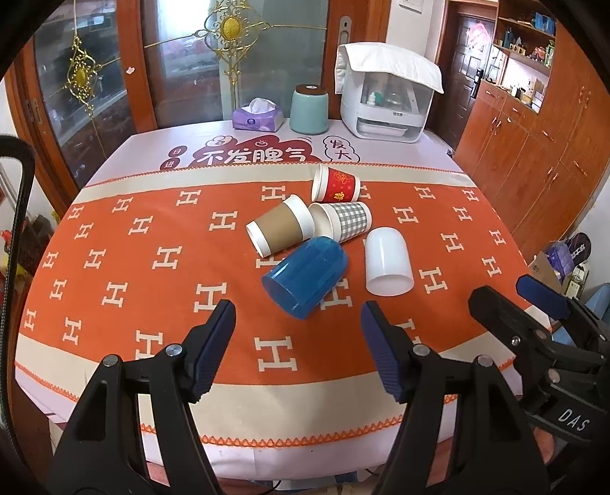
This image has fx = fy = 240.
Question: I need to know: is point (349, 291) over 60cm from the camera?
Answer: no

Question: From the camera's point of view, is point (267, 189) or point (310, 374) farther away?
Answer: point (267, 189)

Question: Going by depth from the camera, is point (345, 314) the nearer one relative to point (477, 270)?
Answer: yes

Question: How far does the camera sit from point (109, 228)?
Answer: 36.8cm

Question: If you measured straight from point (345, 314) to point (109, 228) with a ruler, what would you get?
Answer: 48.9cm

